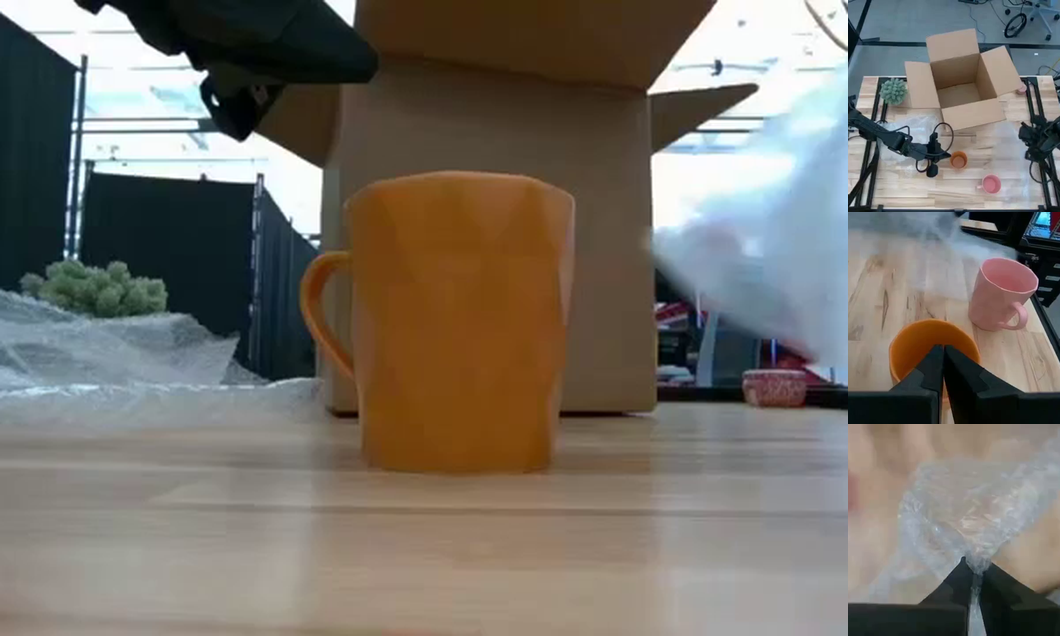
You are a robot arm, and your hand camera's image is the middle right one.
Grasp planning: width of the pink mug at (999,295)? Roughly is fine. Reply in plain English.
The true width of the pink mug at (999,295) is 8 cm.
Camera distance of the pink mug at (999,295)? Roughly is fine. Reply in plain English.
The depth of the pink mug at (999,295) is 28 cm.
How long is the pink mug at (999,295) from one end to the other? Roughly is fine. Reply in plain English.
Judging from the image, the pink mug at (999,295) is about 12 cm long.
